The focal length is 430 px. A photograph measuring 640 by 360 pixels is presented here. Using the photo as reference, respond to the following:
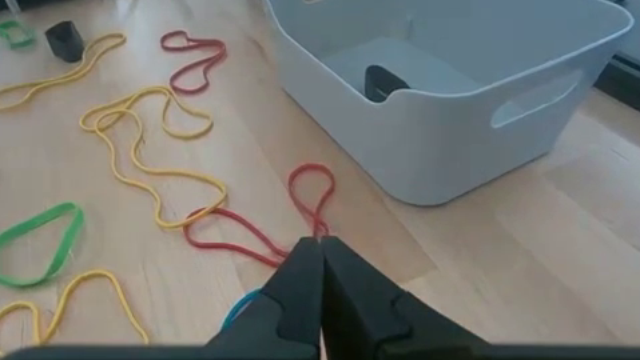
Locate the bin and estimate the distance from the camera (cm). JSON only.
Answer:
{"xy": [453, 63], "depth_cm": 35.5}

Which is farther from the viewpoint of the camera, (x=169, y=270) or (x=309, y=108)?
(x=309, y=108)

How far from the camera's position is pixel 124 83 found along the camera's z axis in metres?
0.369

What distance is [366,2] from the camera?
36.7 cm

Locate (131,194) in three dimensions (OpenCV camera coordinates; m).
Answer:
(-0.122, 0.009, 0.269)

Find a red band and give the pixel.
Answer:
[250, 227]

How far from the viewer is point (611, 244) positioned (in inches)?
9.29

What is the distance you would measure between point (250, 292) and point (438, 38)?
0.846 ft

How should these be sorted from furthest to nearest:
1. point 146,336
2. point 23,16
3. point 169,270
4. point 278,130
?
point 23,16, point 278,130, point 169,270, point 146,336

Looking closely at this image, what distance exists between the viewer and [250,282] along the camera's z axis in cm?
22.1

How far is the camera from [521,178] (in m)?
0.272

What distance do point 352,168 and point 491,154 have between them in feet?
0.268

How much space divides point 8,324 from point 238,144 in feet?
0.568

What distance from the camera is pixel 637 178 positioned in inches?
10.66

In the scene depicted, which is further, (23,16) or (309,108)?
(23,16)

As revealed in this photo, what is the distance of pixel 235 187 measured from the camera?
27.1cm

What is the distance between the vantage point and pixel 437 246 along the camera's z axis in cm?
23.6

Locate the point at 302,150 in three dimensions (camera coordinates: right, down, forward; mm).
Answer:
(-12, -20, 296)

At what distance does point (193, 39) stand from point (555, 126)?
324mm
